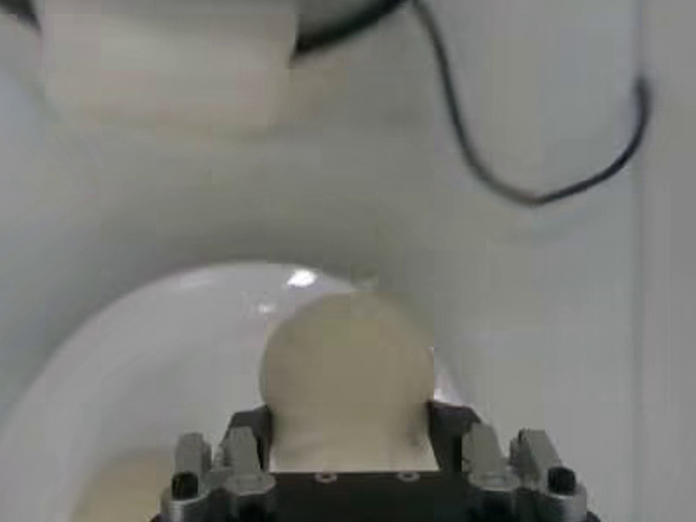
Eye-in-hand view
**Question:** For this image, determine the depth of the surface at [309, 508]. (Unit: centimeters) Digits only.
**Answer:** 14.7

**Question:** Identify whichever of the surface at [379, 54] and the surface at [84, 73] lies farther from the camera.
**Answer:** surface at [379, 54]

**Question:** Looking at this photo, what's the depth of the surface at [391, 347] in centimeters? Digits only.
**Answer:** 22.9

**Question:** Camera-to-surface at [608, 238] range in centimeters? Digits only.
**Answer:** 46.9

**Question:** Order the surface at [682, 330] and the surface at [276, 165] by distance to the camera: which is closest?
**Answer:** surface at [276, 165]

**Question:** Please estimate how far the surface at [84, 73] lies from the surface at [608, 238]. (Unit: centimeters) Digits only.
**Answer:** 41.3

